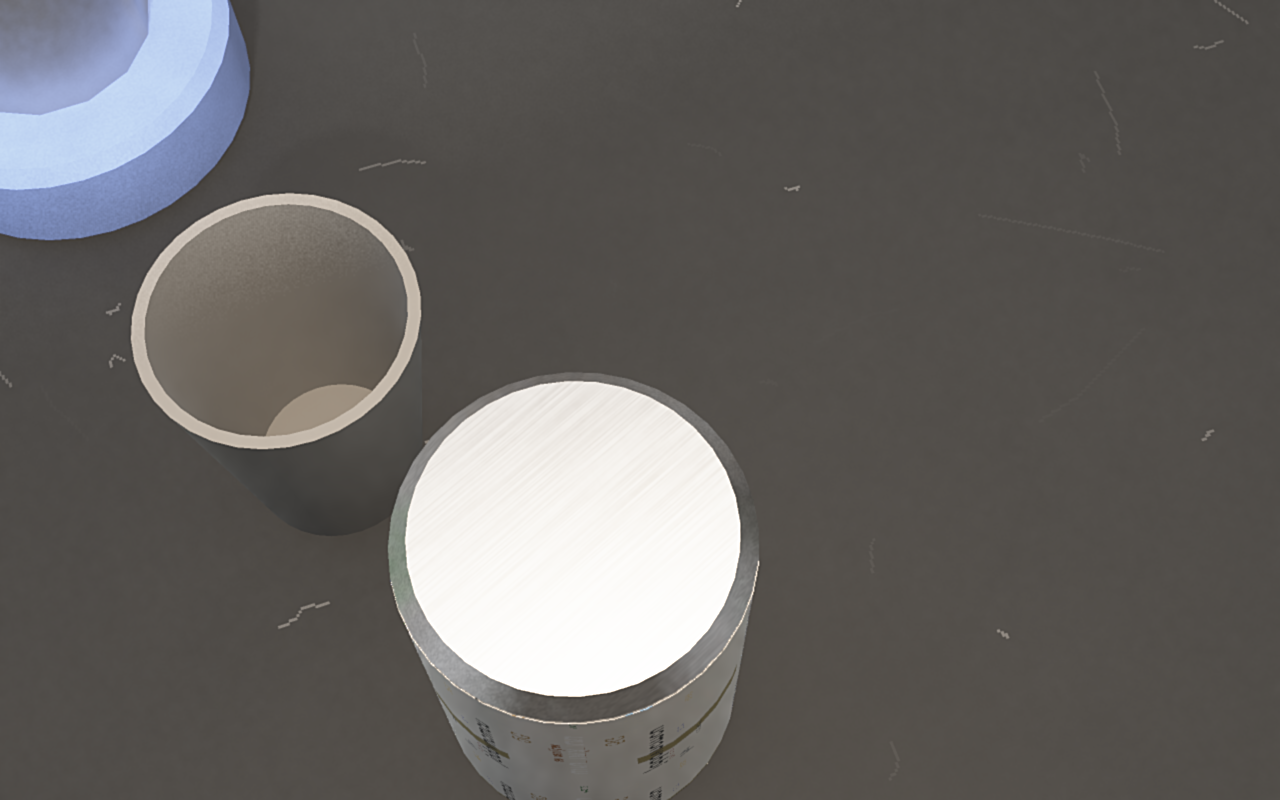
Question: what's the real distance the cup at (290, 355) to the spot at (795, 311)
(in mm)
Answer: 142 mm

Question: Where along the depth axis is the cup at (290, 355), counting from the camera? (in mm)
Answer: 435 mm

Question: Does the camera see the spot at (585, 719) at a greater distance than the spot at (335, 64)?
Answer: no

